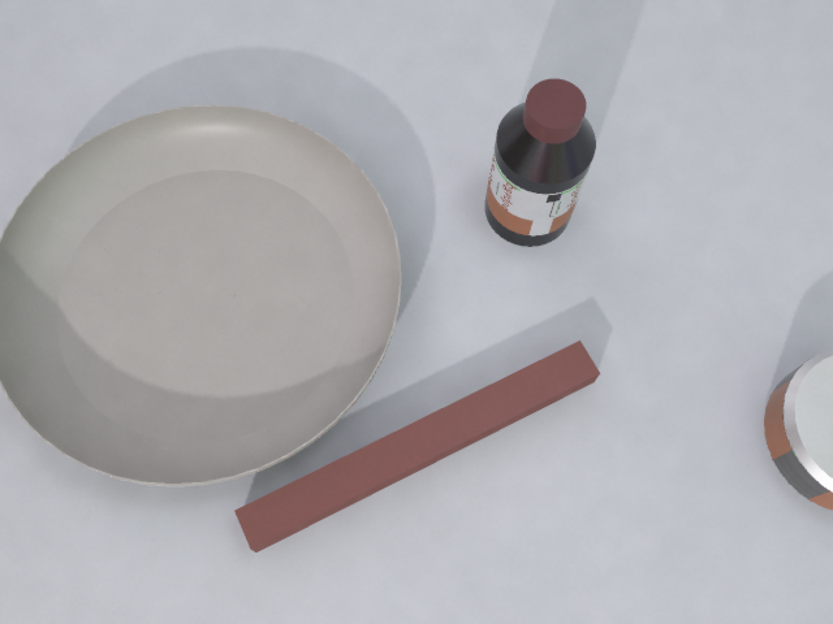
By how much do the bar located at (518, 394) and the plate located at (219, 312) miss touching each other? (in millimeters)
12

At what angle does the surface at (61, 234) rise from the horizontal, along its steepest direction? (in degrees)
29

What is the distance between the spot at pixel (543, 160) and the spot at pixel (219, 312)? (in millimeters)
204

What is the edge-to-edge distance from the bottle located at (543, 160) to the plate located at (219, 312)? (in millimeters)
60

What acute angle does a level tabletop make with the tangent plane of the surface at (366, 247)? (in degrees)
30

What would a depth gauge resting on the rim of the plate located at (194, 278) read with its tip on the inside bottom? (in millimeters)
29

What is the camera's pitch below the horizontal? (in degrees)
68

